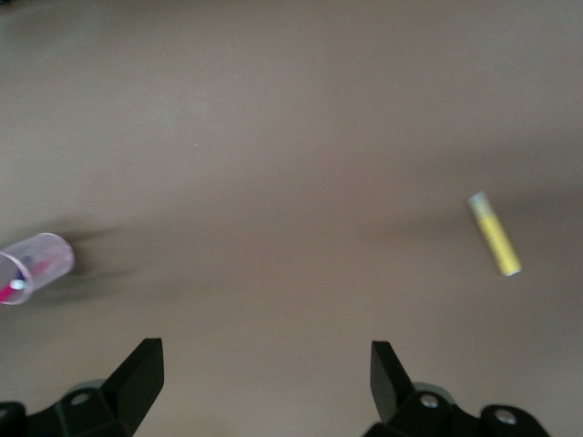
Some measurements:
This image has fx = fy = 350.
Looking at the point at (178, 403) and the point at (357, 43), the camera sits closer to the point at (357, 43).
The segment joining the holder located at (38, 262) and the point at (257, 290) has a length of 0.349m.
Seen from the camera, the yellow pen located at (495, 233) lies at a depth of 0.507m.
